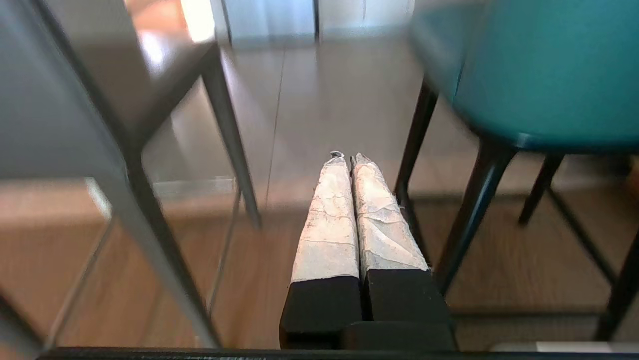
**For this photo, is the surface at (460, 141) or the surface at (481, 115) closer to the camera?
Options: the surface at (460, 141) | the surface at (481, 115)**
the surface at (481, 115)

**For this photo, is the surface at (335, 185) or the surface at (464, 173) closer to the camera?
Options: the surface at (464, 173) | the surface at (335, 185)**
the surface at (335, 185)

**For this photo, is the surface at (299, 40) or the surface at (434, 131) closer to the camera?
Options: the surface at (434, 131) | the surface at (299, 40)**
the surface at (434, 131)

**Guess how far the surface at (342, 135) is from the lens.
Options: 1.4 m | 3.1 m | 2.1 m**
1.4 m

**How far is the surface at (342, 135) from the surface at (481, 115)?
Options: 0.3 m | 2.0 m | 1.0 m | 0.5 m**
1.0 m

